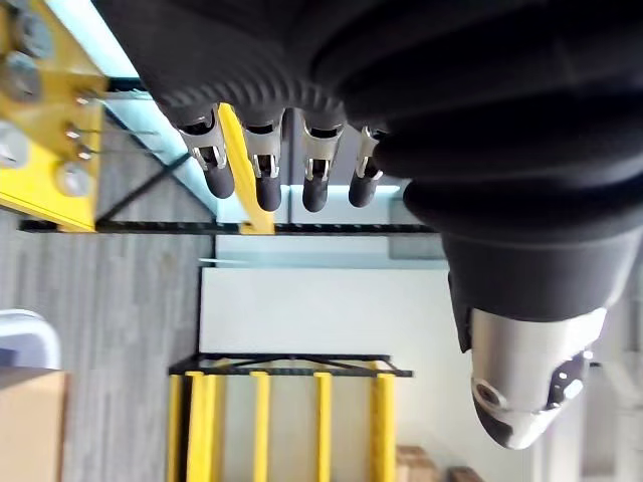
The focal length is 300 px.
If I'm looking through this camera, how far away is point (192,47)?
73 mm
If I'm looking through this camera, how far away is point (23,37)?
599 mm
If I'm looking through this camera, how far away is point (245,70)?
78 mm
If I'm looking through this camera, how far away is point (76,272)?
1093 mm
